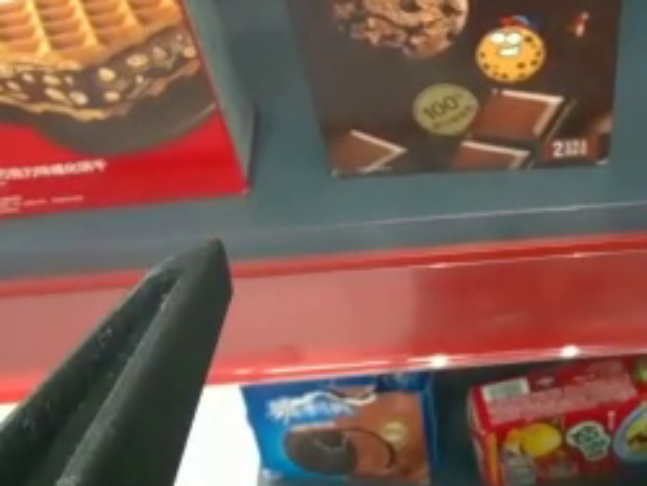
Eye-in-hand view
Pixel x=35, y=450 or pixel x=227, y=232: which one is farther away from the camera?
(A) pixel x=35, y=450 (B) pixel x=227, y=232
B

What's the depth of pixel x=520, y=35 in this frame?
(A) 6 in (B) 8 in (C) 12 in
B

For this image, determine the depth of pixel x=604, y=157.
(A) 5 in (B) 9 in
B

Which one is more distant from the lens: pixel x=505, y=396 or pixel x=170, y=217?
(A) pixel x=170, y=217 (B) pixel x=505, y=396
B

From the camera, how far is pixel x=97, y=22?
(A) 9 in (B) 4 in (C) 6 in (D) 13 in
A

